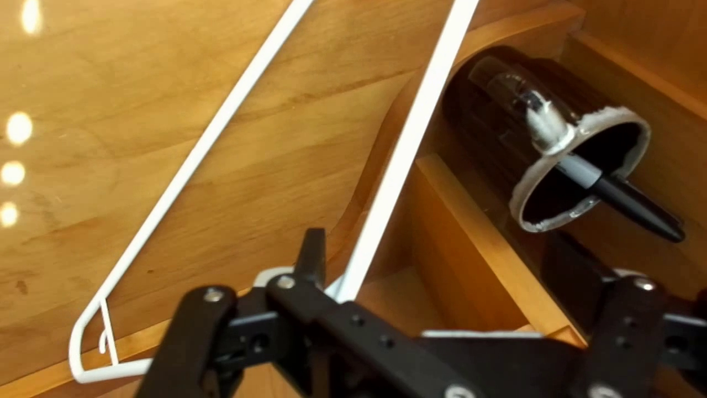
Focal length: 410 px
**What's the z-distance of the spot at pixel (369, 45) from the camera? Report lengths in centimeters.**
The spot at pixel (369, 45) sits about 22.4 cm away.

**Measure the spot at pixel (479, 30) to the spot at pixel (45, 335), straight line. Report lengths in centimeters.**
Straight line: 35.6 cm.

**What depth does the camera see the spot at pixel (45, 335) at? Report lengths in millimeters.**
Somewhere near 287 mm.

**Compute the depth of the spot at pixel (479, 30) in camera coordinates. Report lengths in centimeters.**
It's 24.3 cm away.

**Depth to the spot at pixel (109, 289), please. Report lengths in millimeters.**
Maybe 279 mm.

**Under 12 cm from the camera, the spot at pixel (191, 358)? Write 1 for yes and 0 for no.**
1

